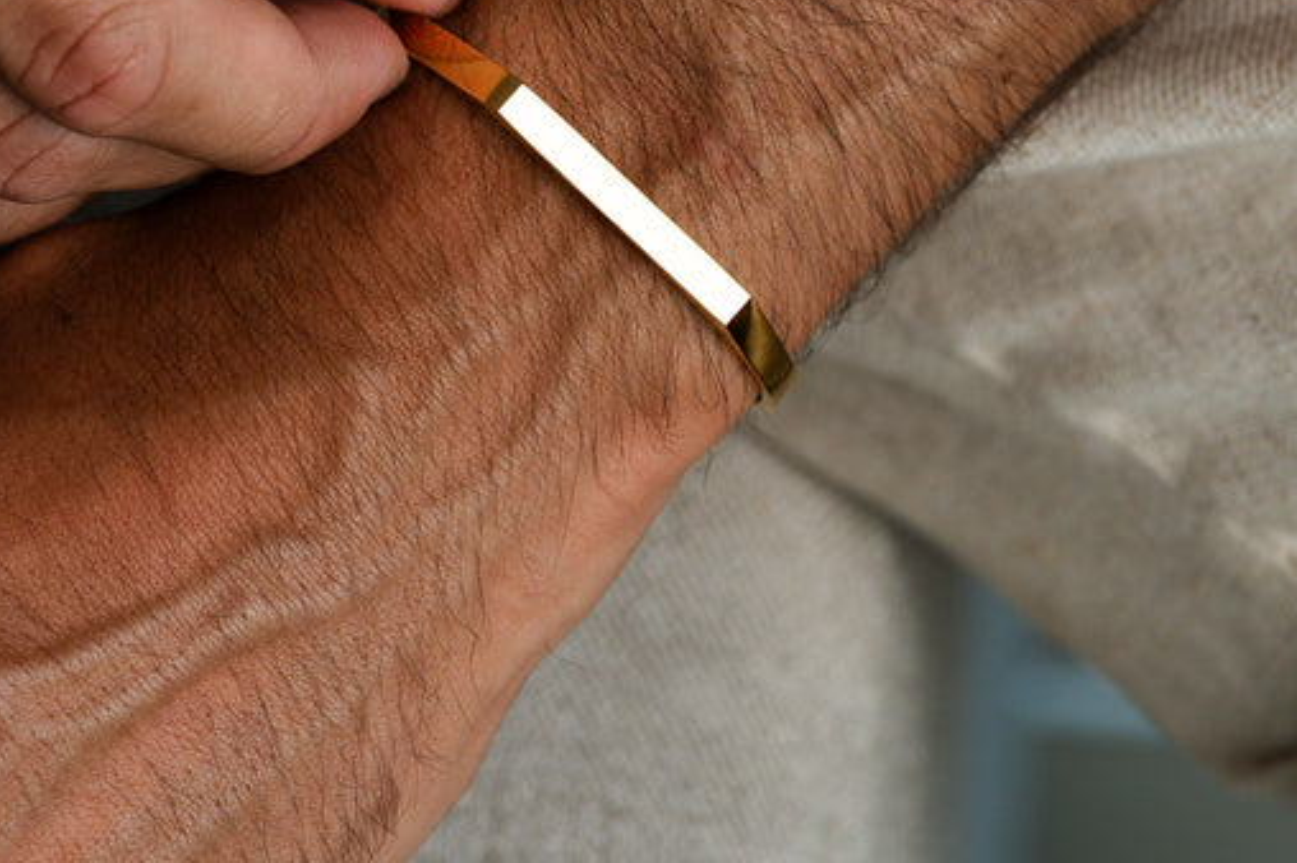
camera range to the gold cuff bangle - 27.1 centimeters
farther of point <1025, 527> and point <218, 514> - point <1025, 527>
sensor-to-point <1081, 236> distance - 30.7 centimeters
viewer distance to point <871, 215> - 28.8 centimeters
